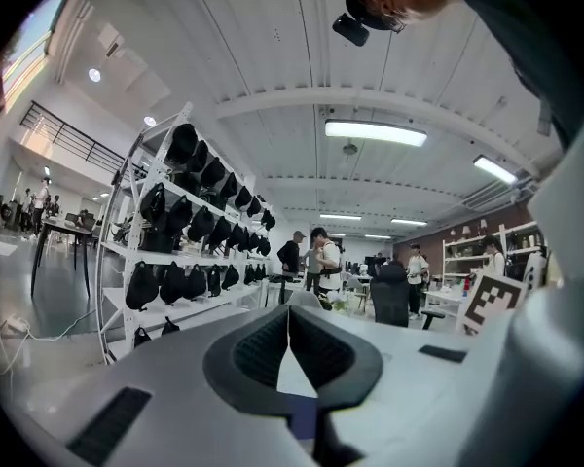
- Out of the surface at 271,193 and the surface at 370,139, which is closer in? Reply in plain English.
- Going with the surface at 370,139.
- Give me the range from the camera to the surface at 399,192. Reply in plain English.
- It's about 2.95 metres away.
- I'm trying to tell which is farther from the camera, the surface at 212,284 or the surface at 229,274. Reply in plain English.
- The surface at 229,274 lies farther out.
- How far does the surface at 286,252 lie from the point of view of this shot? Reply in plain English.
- 3.09 metres, roughly.
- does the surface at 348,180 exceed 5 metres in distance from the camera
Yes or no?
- No.
